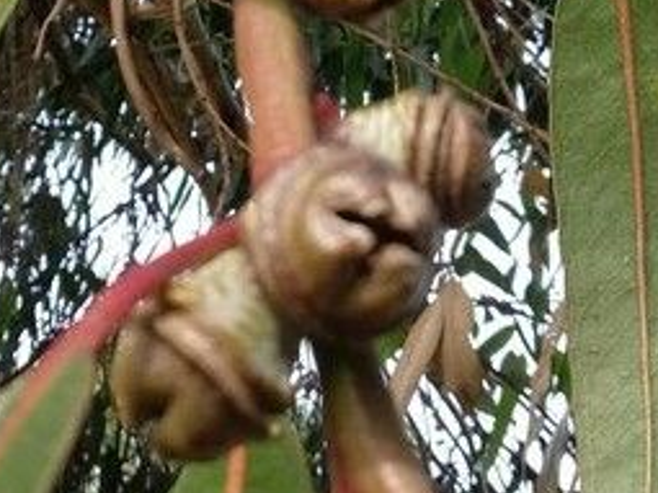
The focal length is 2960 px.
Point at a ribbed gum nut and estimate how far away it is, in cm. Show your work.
Location: (202, 362)
Edges: (166, 455), (243, 254)
Apparent span = √((243 − 166)² + (455 − 254)²) = 215 px
Real span ≈ 1.6 cm
Depth = focal length × real span / apparent span = 2960 × 1.6 / 215 = 22.0 cm
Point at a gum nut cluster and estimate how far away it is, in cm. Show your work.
Location: (303, 274)
Edges: (138, 429), (476, 112)
Apparent span = √((476 − 138)² + (429 − 112)²) = 463 px
Real span ≈ 3.5 cm
Depth = focal length × real span / apparent span = 2960 × 3.5 / 463 = 22.4 cm
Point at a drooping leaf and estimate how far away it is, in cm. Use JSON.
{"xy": [638, 357], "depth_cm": 34.8}
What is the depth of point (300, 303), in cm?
22.0
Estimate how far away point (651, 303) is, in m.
0.35
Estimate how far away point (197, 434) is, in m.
0.23
